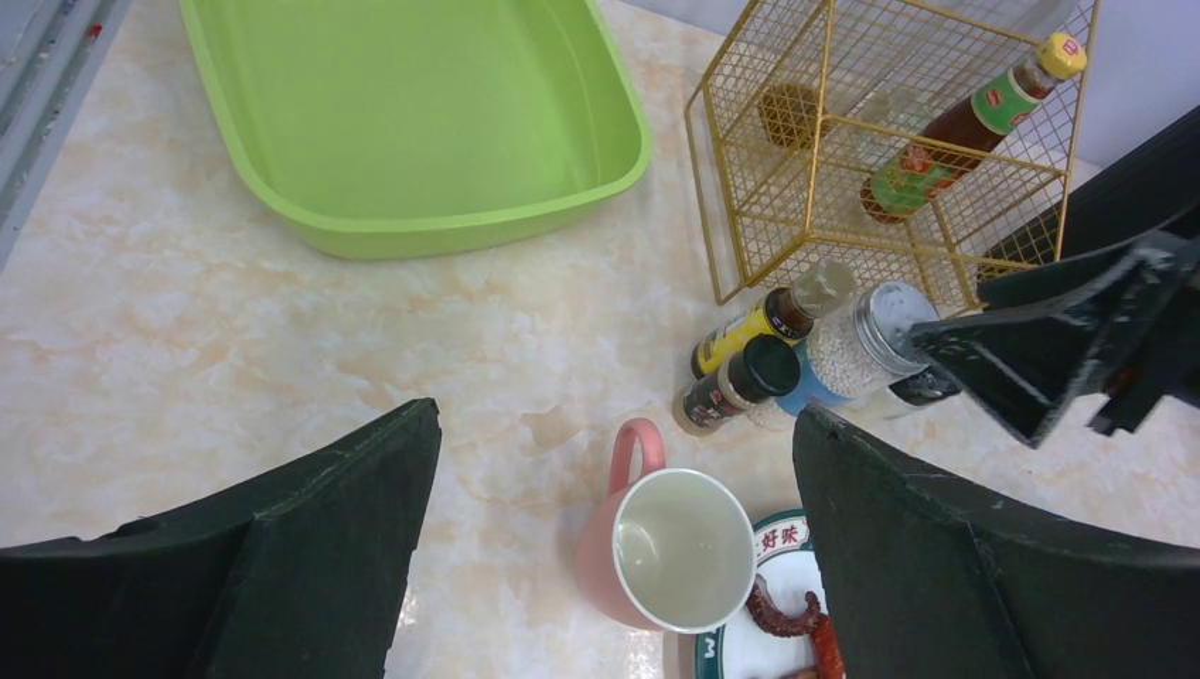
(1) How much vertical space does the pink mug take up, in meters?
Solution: 0.103 m
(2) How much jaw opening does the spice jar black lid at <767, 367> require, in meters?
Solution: 0.039 m
